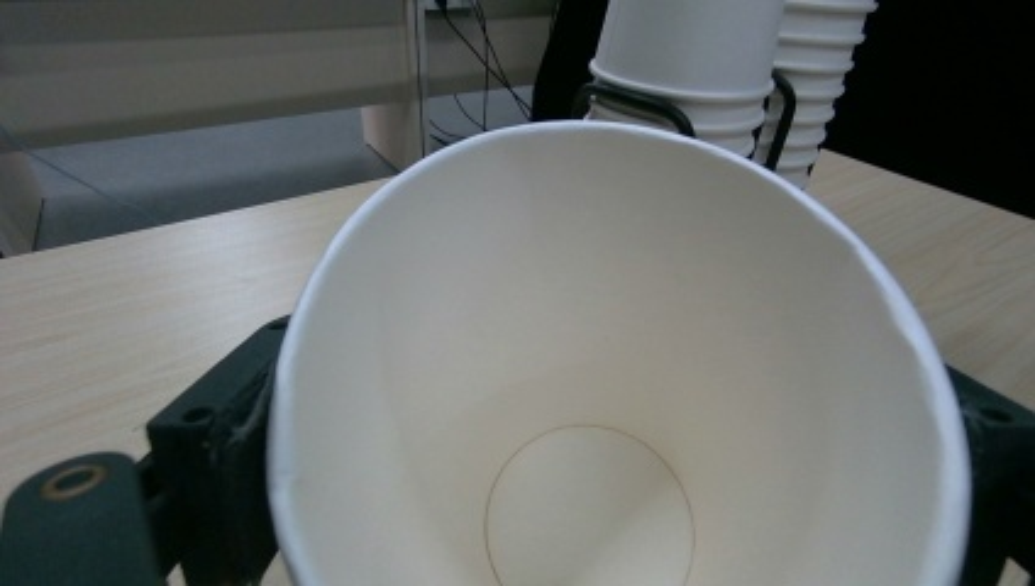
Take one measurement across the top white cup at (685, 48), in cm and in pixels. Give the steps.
True size ≈ 7.8 cm
Edges: (599, 48), (775, 48)
Size in pixels = 775 − 599 = 176 px
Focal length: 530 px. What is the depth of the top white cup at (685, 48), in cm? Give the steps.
Depth = focal length × true size / size in pixels = 530 × 7.8 / 176 = 23.5 cm
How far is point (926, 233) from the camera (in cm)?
41.8
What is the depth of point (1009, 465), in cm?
6.0
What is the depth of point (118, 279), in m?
0.325
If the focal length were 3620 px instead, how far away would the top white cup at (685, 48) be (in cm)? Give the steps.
Depth = focal length × true size / size in pixels = 3620 × 7.8 / 176 = 160.4 cm
